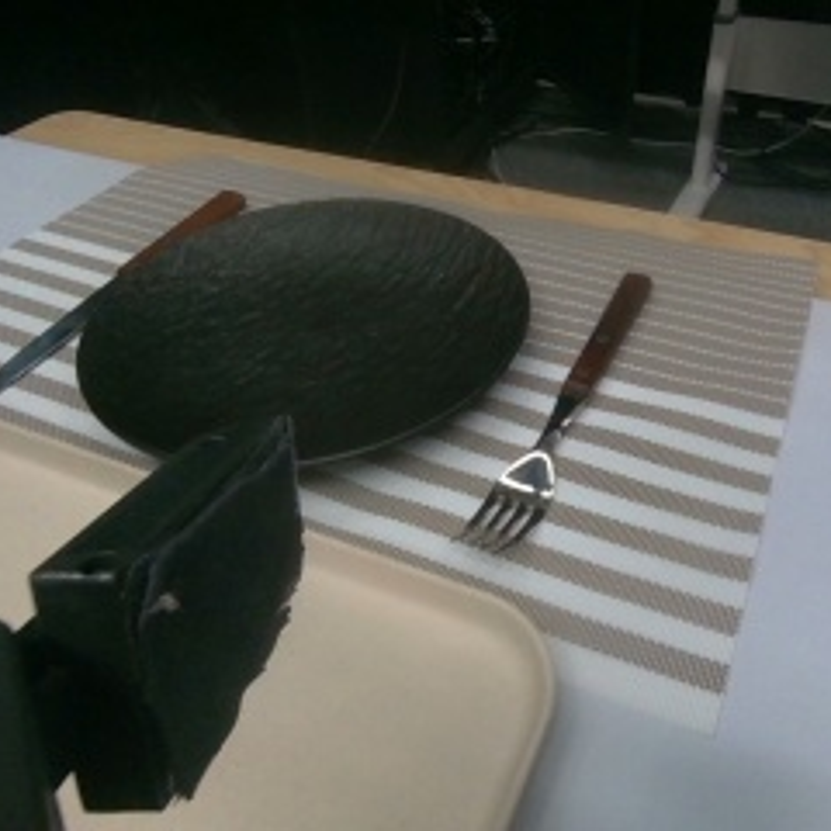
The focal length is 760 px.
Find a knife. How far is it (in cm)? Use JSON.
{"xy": [22, 358], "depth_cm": 36.7}
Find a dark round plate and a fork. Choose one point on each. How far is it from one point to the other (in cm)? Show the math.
Dark round plate: at (334, 313), depth ≈ 37.9 cm
Fork: at (507, 517), depth ≈ 29.4 cm
Difference across the image ≈ 12.8 cm
Depth difference = 37.9 - 29.4 = 8.5 cm
Straight-line distance = √(difference across the image² + depth difference²) = √(12.8² + 8.5²) = 15.4 cm
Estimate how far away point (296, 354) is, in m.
0.35
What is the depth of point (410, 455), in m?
0.32
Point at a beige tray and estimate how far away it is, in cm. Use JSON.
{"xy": [392, 718], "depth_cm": 23.4}
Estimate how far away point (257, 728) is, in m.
0.23
